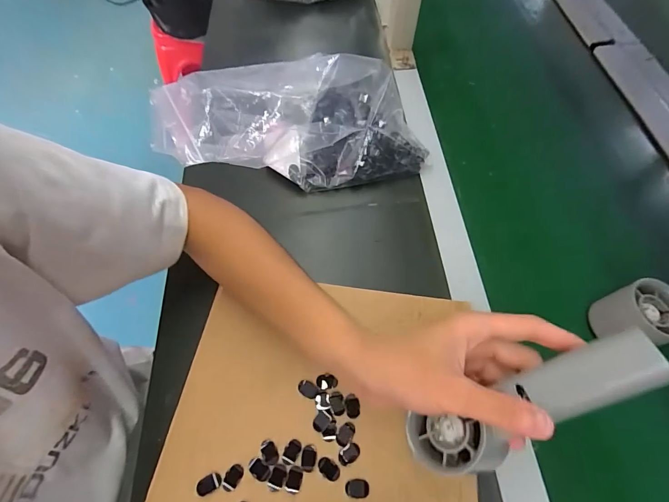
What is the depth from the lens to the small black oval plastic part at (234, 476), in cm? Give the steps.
Edges: (240, 465), (224, 489)
Physical span parallel to the image plane ≈ 2.5 cm
Span in pixels = √((240 - 224)² + (489 - 465)²) = 29 px
Focal length ≈ 360 px
Depth = focal length · physical span / span in pixels = 360 · 2.5 / 29 = 31.0 cm
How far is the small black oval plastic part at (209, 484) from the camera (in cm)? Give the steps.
Edges: (196, 492), (221, 476)
Physical span parallel to the image plane ≈ 2.4 cm
Span in pixels = √((221 - 196)² + (492 - 476)²) = 30 px
Depth = focal length · physical span / span in pixels = 360 · 2.4 / 30 = 28.8 cm
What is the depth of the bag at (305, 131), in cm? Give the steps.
Edges: (151, 148), (404, 112)
Physical span parallel to the image plane ≈ 31.4 cm
Span in pixels = √((404 - 151)² + (148 - 112)²) = 256 px
Depth = focal length · physical span / span in pixels = 360 · 31.4 / 256 = 44.2 cm
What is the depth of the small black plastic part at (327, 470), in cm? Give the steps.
Edges: (319, 459), (338, 478)
Physical span parallel to the image plane ≈ 2.3 cm
Span in pixels = √((338 - 319)² + (478 - 459)²) = 27 px
Depth = focal length · physical span / span in pixels = 360 · 2.3 / 27 = 30.7 cm
